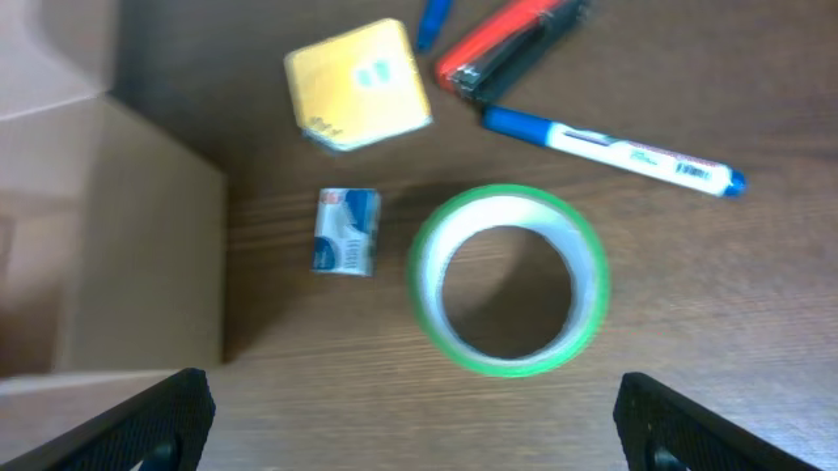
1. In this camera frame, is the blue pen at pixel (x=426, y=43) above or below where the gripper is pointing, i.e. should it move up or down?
Up.
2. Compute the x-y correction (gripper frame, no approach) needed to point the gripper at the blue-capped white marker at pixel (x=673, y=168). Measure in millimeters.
Right 137 millimeters, then up 10 millimeters.
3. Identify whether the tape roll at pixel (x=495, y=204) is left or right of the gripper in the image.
Right.
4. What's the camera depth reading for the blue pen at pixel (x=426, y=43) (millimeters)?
~287 millimeters.
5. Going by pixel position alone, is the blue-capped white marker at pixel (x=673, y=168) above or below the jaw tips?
Above.
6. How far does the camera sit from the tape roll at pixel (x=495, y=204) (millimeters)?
~213 millimeters.
